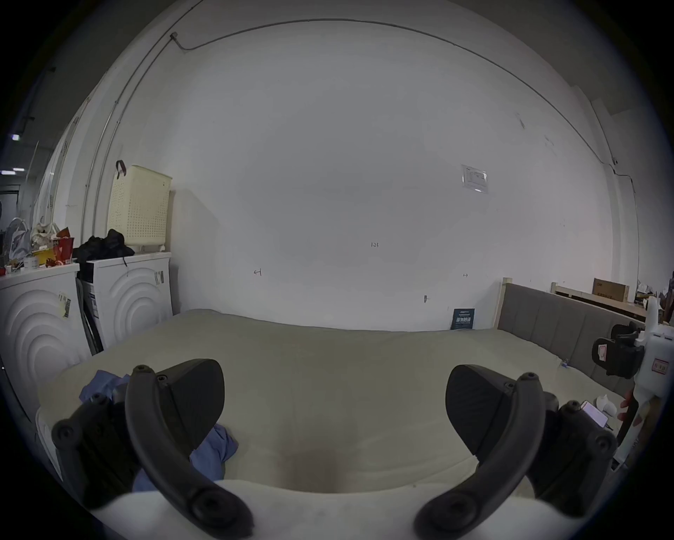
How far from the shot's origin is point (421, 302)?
43.11 inches

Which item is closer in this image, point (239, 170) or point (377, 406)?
point (377, 406)

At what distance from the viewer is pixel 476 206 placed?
3.396 ft

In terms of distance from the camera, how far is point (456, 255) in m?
1.07

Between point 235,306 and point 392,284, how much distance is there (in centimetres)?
93.0

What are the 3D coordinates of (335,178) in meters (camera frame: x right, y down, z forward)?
(-0.011, -0.501, 1.011)

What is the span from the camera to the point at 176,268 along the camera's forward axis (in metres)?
1.06

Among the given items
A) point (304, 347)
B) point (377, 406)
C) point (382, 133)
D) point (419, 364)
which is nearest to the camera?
point (377, 406)

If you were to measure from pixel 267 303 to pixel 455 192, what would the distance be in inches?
51.46

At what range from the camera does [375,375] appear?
2.045ft

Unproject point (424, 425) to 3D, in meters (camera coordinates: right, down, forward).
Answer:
(0.224, 0.396, 0.378)

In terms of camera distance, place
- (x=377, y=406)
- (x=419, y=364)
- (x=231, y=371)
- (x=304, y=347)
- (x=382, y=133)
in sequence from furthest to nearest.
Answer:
1. (x=382, y=133)
2. (x=304, y=347)
3. (x=419, y=364)
4. (x=231, y=371)
5. (x=377, y=406)

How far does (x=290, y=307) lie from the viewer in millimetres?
1086

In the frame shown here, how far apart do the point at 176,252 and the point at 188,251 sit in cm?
12.1

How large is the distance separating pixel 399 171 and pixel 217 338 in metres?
1.26

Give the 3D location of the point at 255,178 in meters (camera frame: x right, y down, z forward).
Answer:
(-0.473, -0.529, 1.005)

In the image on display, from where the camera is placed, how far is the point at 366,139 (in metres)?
0.98

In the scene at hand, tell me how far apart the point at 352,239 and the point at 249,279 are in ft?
2.06

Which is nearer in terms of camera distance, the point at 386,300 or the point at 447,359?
the point at 447,359

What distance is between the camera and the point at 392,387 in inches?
21.76

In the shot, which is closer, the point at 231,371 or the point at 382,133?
the point at 231,371

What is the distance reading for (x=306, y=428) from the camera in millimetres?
373

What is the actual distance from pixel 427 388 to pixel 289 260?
34.81 inches
